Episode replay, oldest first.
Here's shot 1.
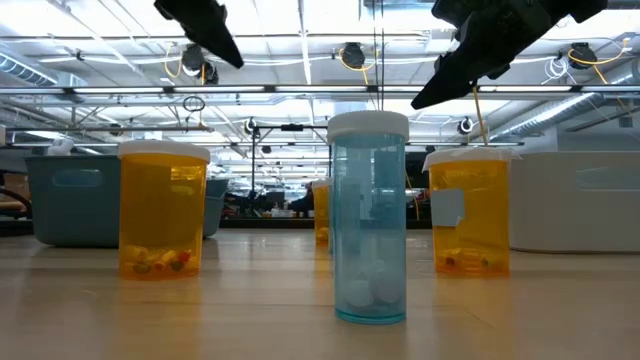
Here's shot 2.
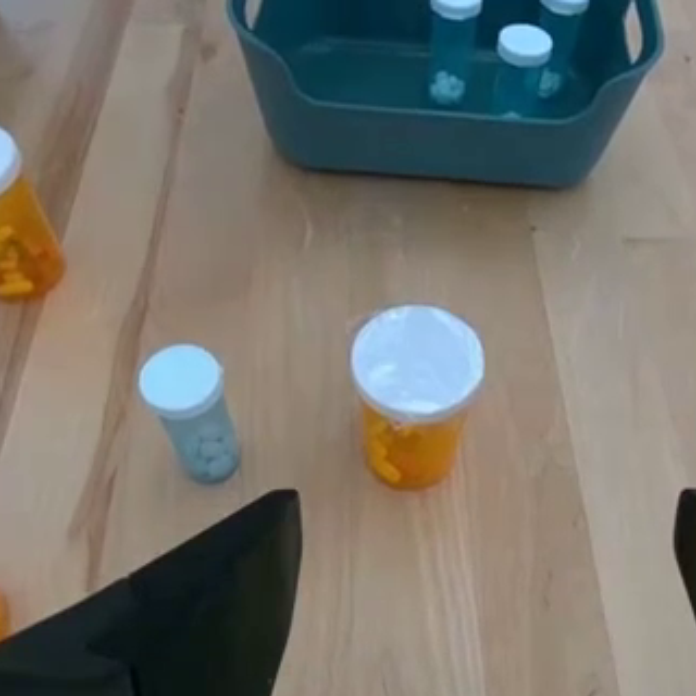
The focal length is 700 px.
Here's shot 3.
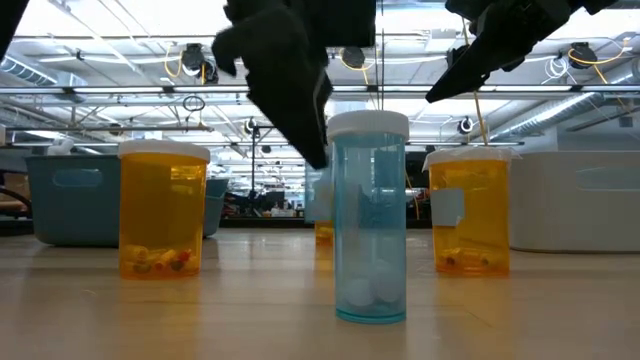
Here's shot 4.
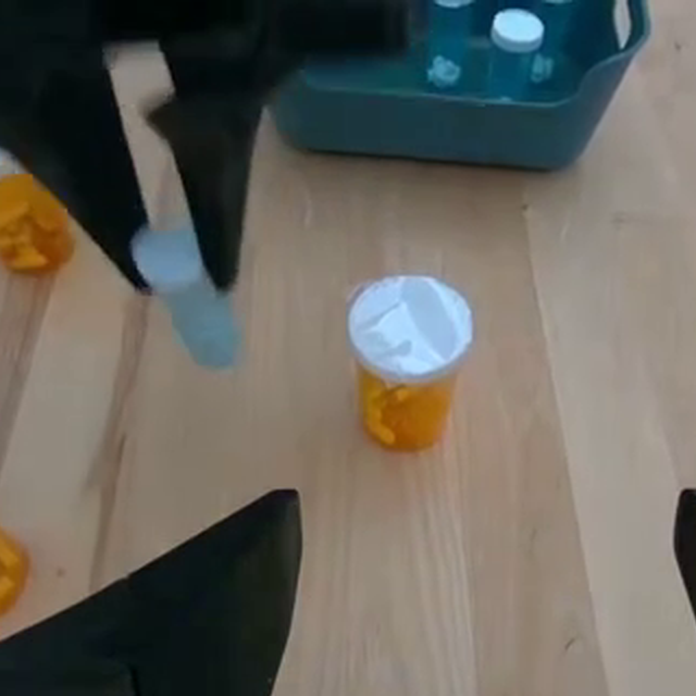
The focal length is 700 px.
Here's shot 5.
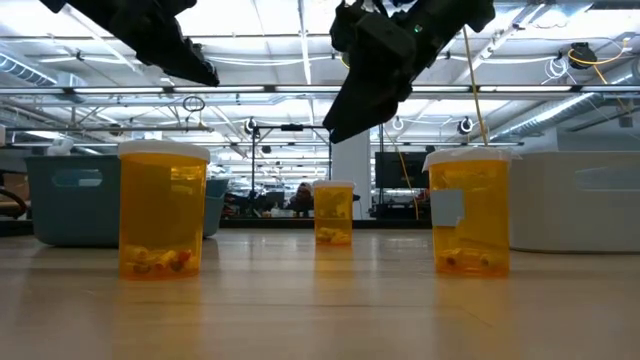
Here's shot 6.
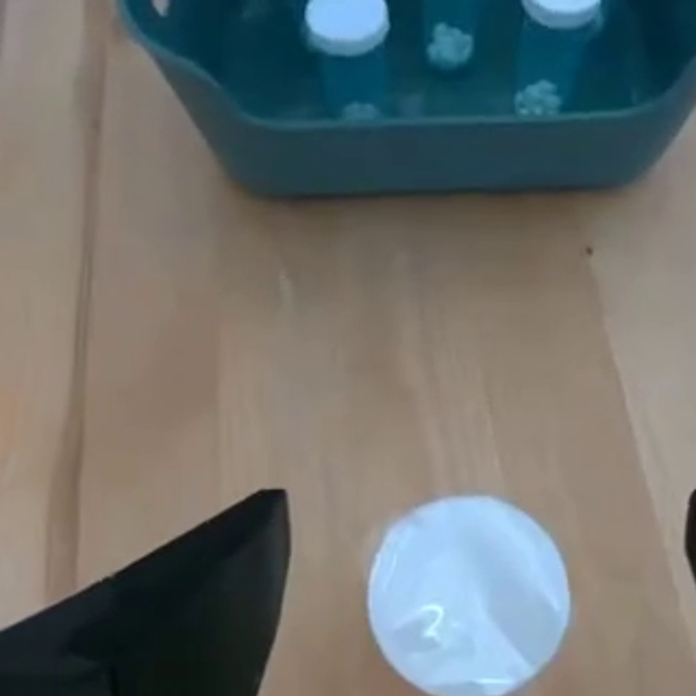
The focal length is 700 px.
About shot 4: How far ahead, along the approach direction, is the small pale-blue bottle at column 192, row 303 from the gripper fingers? 14.6 cm
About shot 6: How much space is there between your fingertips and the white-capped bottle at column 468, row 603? 5.1 cm
